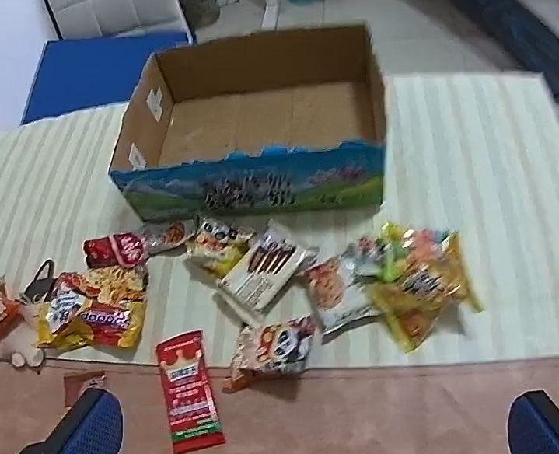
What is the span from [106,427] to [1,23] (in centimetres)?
123.2

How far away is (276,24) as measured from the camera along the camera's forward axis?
198.8cm

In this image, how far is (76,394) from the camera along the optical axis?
520 mm

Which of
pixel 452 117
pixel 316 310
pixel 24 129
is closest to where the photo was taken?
pixel 316 310

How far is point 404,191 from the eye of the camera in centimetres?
58.9

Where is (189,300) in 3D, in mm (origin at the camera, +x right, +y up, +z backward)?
(-108, -86, -562)

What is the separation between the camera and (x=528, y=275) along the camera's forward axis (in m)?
0.50

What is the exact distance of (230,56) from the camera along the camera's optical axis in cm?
67.3

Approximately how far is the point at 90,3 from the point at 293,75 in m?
0.83

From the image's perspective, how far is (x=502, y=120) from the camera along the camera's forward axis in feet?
2.05

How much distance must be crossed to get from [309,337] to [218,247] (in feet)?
0.51

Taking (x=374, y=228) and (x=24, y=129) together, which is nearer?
(x=374, y=228)

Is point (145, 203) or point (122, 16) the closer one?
point (145, 203)

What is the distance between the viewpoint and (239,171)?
52.6cm

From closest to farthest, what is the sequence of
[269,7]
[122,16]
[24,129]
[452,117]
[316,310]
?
[316,310], [452,117], [24,129], [122,16], [269,7]

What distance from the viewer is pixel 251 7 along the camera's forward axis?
212.9 centimetres

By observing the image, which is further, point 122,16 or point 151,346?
point 122,16

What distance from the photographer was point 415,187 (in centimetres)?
58.9

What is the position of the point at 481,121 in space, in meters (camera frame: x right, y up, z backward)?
(0.284, 0.153, -0.630)

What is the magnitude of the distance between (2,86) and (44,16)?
0.920ft

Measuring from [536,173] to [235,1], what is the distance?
199.8 centimetres

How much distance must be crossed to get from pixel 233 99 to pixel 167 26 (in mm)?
673

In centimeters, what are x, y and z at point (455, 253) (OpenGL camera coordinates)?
(18.3, -2.6, -47.7)
